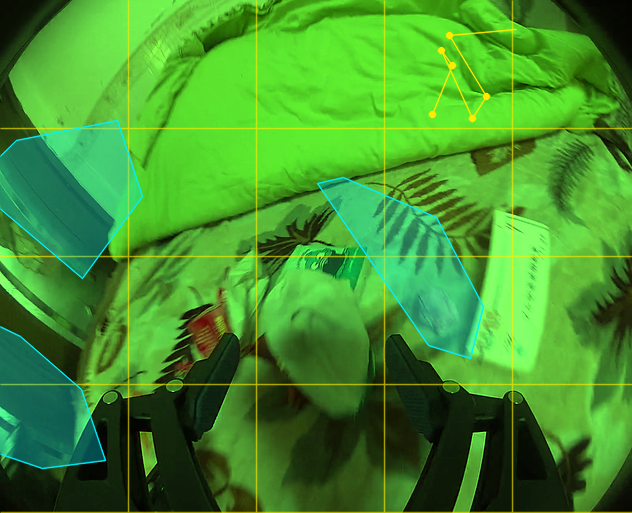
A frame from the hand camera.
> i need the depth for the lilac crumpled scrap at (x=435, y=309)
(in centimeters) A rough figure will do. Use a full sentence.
The distance between the lens and the lilac crumpled scrap at (x=435, y=309) is 14 cm.
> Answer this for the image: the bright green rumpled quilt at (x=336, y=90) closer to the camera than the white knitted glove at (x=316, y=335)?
Nope.
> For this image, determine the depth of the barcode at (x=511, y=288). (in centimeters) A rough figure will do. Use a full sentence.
Relative to the camera, the barcode at (x=511, y=288) sits at a depth of 12 cm.
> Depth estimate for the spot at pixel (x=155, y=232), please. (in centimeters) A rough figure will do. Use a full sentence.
The image puts the spot at pixel (x=155, y=232) at a depth of 43 cm.
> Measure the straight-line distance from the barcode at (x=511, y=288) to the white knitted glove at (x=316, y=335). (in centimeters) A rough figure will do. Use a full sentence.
The straight-line distance between the barcode at (x=511, y=288) and the white knitted glove at (x=316, y=335) is 14 cm.
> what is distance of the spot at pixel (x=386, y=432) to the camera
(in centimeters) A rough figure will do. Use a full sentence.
From where the picture was taken, the spot at pixel (x=386, y=432) is about 13 cm away.
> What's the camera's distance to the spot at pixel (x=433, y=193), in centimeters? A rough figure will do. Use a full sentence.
Relative to the camera, the spot at pixel (x=433, y=193) sits at a depth of 23 cm.
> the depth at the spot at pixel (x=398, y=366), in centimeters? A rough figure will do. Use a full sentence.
The distance between the lens and the spot at pixel (x=398, y=366) is 10 cm.
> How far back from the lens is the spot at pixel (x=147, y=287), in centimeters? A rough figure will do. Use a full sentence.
Relative to the camera, the spot at pixel (x=147, y=287) sits at a depth of 41 cm.
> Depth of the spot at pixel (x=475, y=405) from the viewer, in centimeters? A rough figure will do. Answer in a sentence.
The distance between the camera and the spot at pixel (x=475, y=405) comes out to 6 cm.
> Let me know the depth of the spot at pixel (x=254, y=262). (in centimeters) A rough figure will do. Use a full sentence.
The distance from the camera to the spot at pixel (x=254, y=262) is 23 cm.
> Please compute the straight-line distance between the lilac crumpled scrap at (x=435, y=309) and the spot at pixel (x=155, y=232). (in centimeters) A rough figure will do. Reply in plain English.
Straight-line distance, the lilac crumpled scrap at (x=435, y=309) to the spot at pixel (x=155, y=232): 51 cm.
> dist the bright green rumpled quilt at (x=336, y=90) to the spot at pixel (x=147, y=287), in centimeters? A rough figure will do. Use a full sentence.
The straight-line distance between the bright green rumpled quilt at (x=336, y=90) and the spot at pixel (x=147, y=287) is 49 cm.
